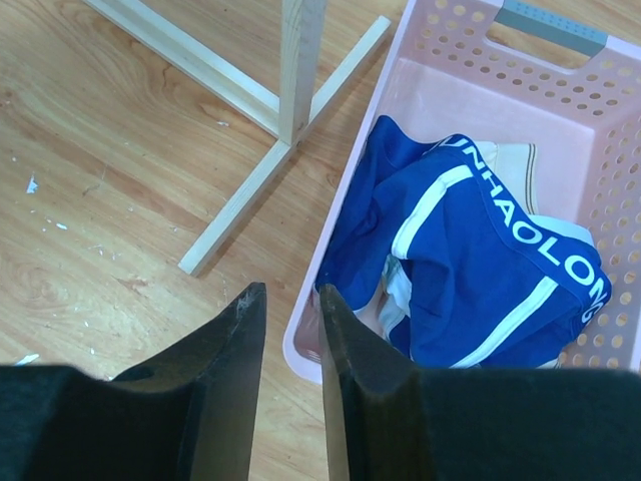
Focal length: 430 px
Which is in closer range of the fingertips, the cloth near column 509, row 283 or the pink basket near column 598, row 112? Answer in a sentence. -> The cloth is the nearer one.
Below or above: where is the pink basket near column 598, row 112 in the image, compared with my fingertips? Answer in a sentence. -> In the image, the pink basket near column 598, row 112 is above the fingertips.
